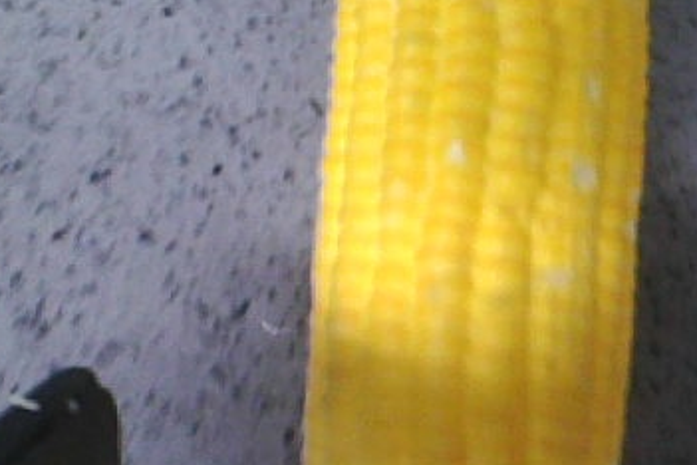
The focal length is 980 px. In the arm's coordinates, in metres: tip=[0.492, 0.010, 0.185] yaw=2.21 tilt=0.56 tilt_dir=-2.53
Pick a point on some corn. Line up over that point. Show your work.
Corn: at (483, 165)
Going straight down, the gripper lands at: (435, 425)
Error right in the picture ≈ 0.008 m
Error up in the picture ≈ 0.034 m
Picture right, in the arm's axes = (cos(yaw), sin(yaw)) = (cos(2.21), sin(2.21)) = (-0.597, 0.803)
Picture up, in the arm's axes = (-sin(yaw), cos(yaw)) = (-0.803, -0.597)
Move = error right × picture right + error up × picture up = 0.008 × (-0.597, 0.803) + 0.034 × (-0.803, -0.597) = (-0.032, -0.014) m
Goal = tip + move = (0.492, 0.010) + (-0.032, -0.014) = (0.460, -0.004) m
Length of the move = √((-0.032)² + (-0.014)²) = 0.035 m
Lined up before moving (within 0.02 m)? 0.035 ≥ 0.02, so no
